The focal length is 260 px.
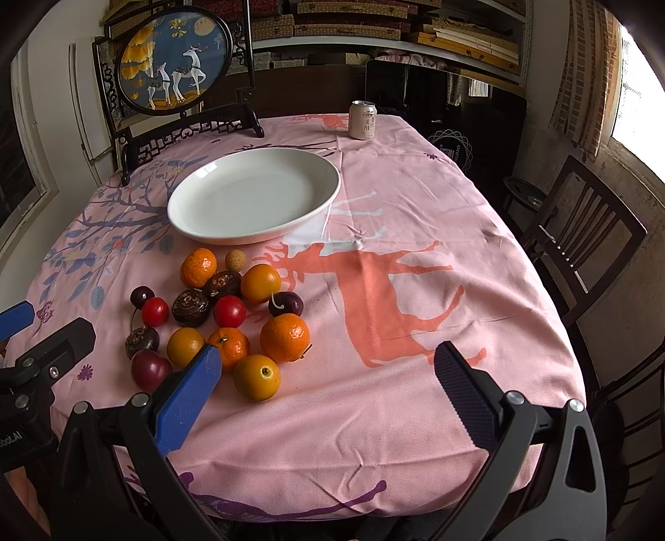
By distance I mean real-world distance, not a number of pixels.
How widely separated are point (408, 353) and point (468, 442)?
0.098 meters

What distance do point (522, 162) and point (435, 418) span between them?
1.632m

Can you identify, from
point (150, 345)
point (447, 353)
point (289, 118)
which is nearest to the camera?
point (447, 353)

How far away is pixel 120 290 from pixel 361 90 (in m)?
1.279

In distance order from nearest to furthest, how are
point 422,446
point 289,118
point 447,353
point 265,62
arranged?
point 447,353 → point 422,446 → point 289,118 → point 265,62

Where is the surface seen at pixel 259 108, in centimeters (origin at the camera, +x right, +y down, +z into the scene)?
(-35.7, -83.2, 108.1)

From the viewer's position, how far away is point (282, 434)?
0.157m

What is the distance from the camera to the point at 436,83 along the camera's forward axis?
0.971 meters

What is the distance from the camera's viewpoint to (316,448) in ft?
0.493

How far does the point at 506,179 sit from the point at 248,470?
1.544m

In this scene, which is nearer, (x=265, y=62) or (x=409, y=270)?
(x=409, y=270)

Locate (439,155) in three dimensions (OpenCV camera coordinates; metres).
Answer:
(0.238, -0.249, 0.472)

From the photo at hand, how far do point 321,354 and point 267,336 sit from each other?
0.166 ft

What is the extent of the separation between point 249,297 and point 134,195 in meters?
0.427

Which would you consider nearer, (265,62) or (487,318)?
(487,318)

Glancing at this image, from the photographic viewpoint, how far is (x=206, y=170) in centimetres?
38.5

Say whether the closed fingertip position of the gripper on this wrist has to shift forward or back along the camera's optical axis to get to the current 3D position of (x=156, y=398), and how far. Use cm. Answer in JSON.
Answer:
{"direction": "back", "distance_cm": 6.7}

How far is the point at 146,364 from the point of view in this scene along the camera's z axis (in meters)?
0.160

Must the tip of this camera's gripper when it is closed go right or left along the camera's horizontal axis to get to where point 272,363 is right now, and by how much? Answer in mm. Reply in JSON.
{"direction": "left", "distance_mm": 43}

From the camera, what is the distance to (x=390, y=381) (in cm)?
18.8

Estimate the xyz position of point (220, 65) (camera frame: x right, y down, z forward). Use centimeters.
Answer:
(-27.4, -52.0, 44.4)

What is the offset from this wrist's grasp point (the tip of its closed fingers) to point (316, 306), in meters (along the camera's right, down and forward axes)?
(-0.014, -0.004, 0.114)

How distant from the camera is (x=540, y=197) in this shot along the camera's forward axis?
101.3 cm

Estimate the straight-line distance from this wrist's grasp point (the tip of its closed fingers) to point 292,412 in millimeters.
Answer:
86

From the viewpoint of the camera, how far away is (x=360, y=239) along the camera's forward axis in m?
0.302

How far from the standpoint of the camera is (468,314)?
0.231m

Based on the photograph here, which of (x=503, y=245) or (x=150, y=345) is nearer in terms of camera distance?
(x=150, y=345)
